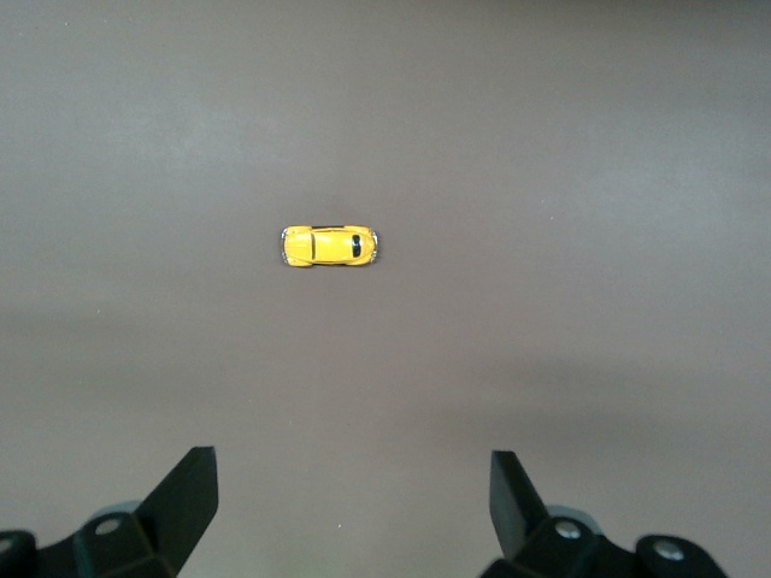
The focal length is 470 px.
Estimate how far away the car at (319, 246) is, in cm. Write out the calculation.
Actual span ≈ 11.1 cm
Edge pixels: (282, 246), (377, 246)
Span in the image = 377 − 282 = 95 px
Depth = focal length × actual span ÷ span in the image = 470 × 11.1 ÷ 95 = 54.9 cm
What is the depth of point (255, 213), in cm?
55.8
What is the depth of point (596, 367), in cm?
57.7
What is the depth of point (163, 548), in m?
0.116
